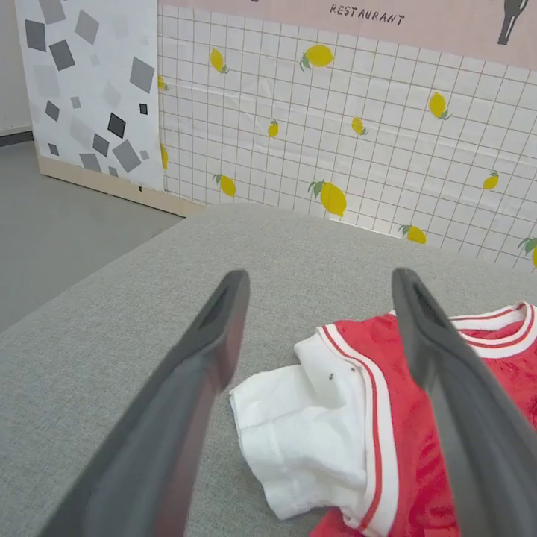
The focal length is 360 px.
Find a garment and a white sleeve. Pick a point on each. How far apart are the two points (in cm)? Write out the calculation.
Garment: pixel (338, 441), depth ~ 19.7 cm
White sleeve: pixel (279, 427), depth ~ 20.2 cm
Gap in the image plane ~ 3.3 cm
Depth gap = 20.2 - 19.7 = 0.5 cm
Total distance = sqrt(gap in the image plane**2 + depth gap**2) = sqrt(3.3**2 + 0.5**2) = 3.3 cm
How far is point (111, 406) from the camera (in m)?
0.236
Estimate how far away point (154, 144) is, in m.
1.124
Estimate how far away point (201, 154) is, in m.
1.094
